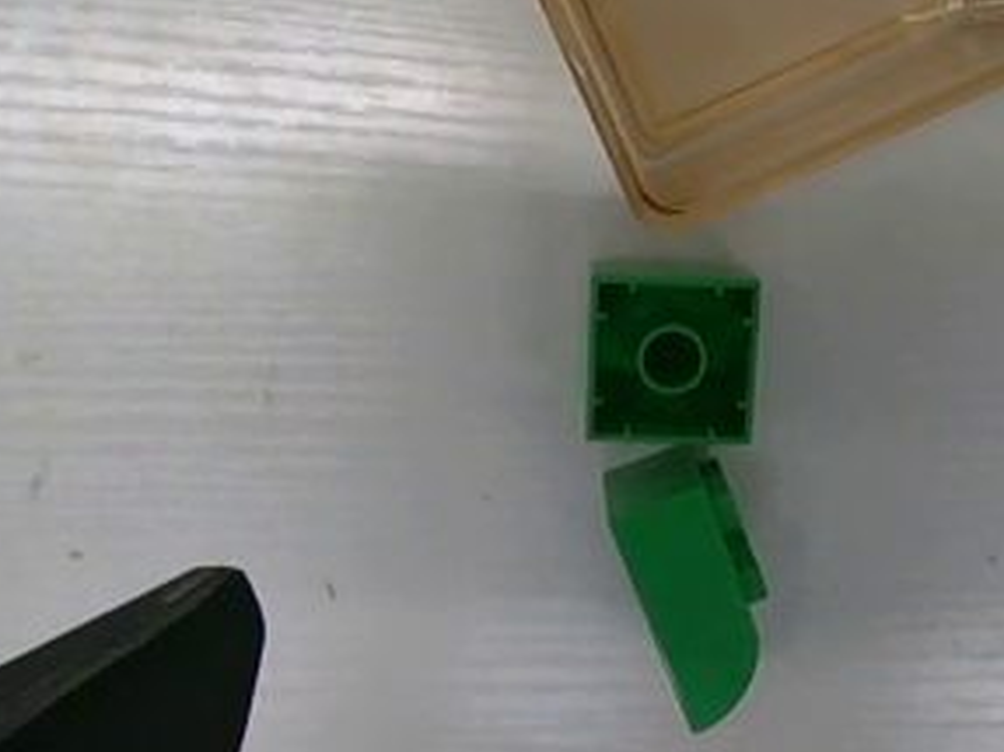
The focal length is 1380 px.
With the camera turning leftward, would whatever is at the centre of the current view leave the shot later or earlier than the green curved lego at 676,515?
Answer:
later
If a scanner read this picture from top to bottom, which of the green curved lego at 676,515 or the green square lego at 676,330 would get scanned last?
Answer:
the green curved lego
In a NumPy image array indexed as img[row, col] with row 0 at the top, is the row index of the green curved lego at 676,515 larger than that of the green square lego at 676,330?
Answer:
yes
